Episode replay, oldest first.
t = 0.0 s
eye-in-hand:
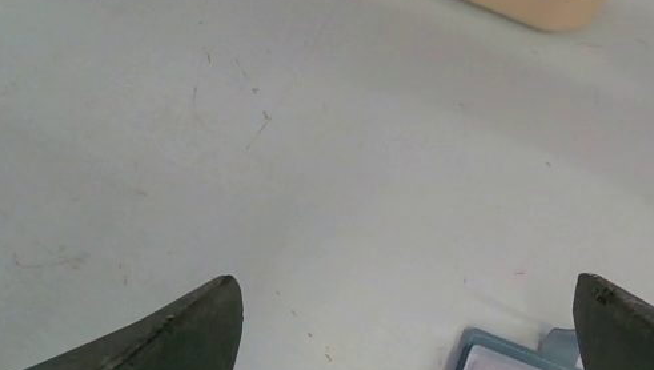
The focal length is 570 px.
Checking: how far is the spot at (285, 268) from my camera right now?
33.4 cm
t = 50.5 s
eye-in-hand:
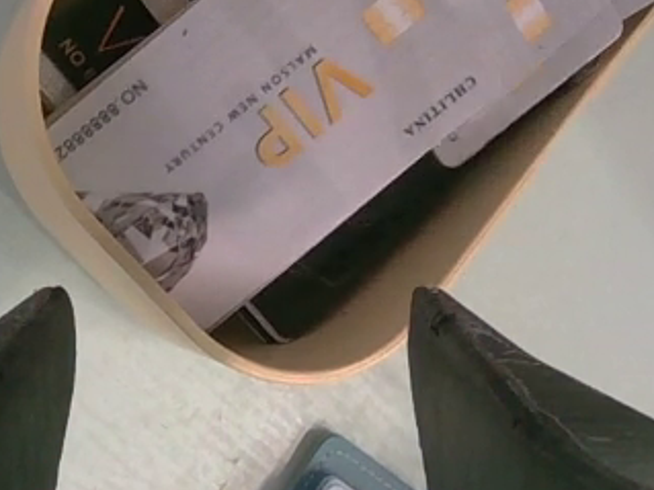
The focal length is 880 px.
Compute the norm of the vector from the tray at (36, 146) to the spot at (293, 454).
10.9 cm
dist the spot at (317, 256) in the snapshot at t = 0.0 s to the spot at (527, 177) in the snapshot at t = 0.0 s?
13.8 cm
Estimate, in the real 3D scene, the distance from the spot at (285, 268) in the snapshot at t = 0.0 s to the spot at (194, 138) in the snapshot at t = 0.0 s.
10.3 cm
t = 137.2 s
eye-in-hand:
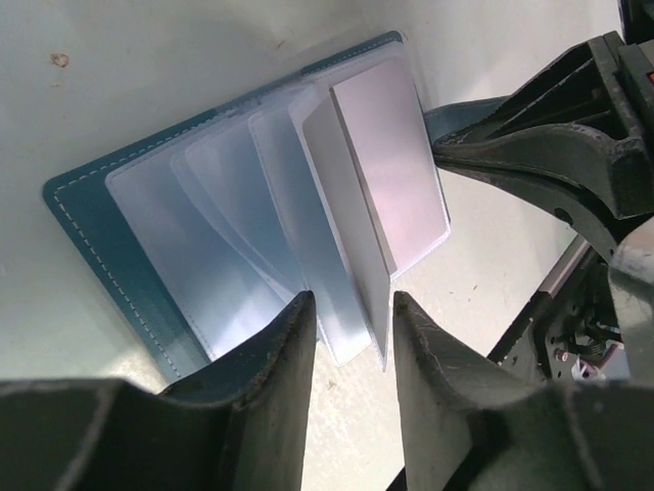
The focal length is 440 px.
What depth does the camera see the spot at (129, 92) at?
13.9 cm
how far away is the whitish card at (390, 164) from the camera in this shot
18.7 cm
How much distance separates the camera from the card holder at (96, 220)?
13.8 cm
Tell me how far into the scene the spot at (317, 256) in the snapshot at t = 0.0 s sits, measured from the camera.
33.5 cm
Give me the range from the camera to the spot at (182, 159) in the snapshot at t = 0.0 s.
36.7 cm
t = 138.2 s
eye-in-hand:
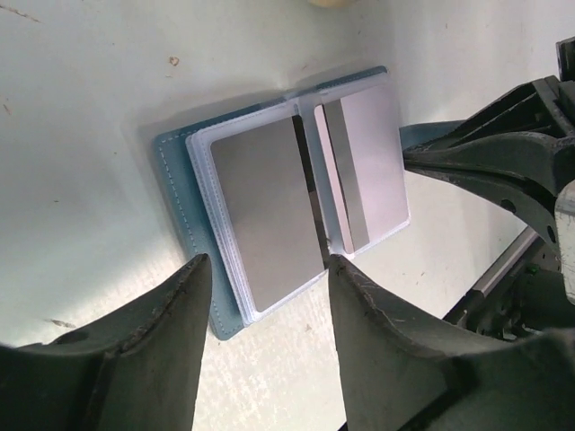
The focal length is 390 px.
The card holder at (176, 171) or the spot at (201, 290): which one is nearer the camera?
The spot at (201, 290)
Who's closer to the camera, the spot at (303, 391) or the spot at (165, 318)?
The spot at (165, 318)
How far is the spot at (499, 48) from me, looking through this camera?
33.6 cm
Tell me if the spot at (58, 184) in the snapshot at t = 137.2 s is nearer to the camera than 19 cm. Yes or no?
Yes
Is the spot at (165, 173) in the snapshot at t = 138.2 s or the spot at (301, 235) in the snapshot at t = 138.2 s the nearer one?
The spot at (165, 173) in the snapshot at t = 138.2 s
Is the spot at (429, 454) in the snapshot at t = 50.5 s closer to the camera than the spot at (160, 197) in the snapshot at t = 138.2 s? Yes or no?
Yes
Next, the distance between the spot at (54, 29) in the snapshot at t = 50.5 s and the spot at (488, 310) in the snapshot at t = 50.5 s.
14.2 cm
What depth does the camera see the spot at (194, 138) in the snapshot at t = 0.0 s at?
37.2 cm
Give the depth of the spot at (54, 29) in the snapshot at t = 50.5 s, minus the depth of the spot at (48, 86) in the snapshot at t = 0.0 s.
-22.4 cm
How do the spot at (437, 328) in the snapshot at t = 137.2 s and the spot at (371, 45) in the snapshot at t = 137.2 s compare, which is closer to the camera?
The spot at (437, 328) in the snapshot at t = 137.2 s
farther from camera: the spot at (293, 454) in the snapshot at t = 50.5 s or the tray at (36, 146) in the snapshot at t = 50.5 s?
The spot at (293, 454) in the snapshot at t = 50.5 s
